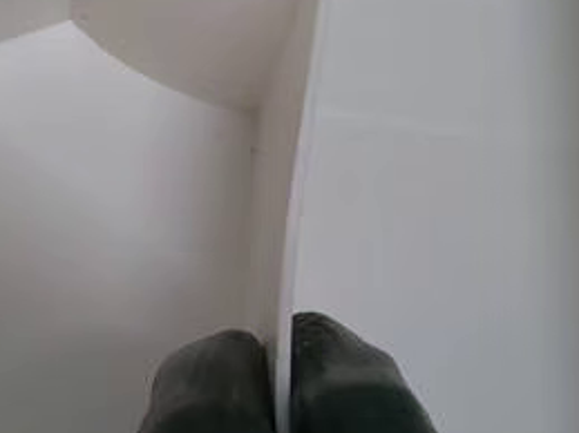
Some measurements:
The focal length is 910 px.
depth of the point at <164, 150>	13.8 cm.
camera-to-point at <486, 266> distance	13.8 cm.
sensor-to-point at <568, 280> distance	13.9 cm.
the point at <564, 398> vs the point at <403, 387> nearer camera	The point at <403, 387>.
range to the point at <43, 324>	12.1 cm.
